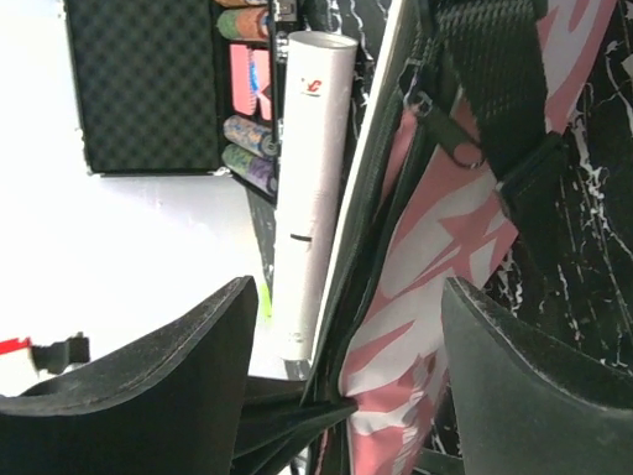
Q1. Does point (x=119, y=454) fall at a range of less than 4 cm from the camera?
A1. No.

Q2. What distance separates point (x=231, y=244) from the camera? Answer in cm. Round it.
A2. 93 cm.

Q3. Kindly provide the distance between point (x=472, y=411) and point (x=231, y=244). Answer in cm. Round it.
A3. 84 cm.

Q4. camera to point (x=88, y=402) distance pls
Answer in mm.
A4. 66 mm.

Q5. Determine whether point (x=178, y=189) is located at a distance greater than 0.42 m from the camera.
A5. Yes.

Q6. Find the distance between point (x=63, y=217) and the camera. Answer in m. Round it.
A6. 0.83 m.

